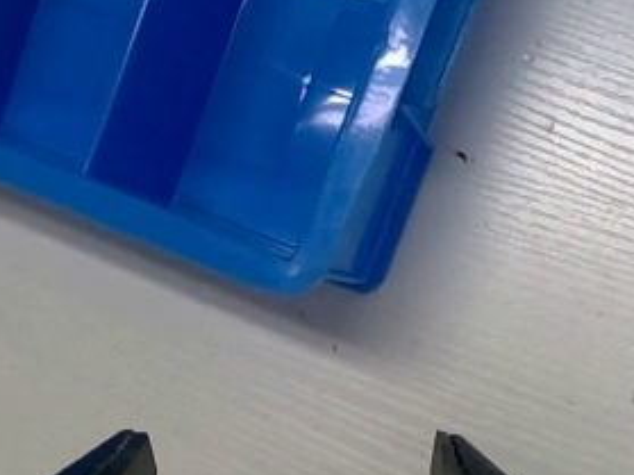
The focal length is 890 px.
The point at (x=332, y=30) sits 32.3 centimeters from the camera.
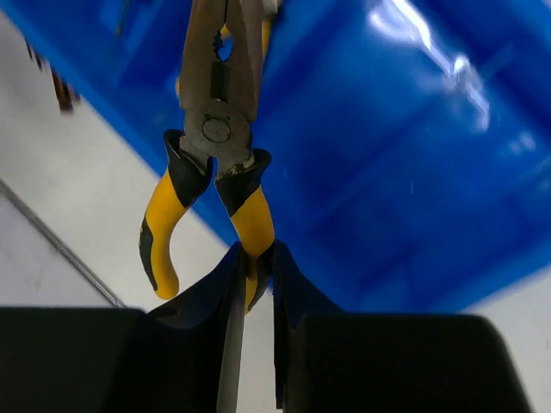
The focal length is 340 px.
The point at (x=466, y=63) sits 21.0 centimeters from the camera.
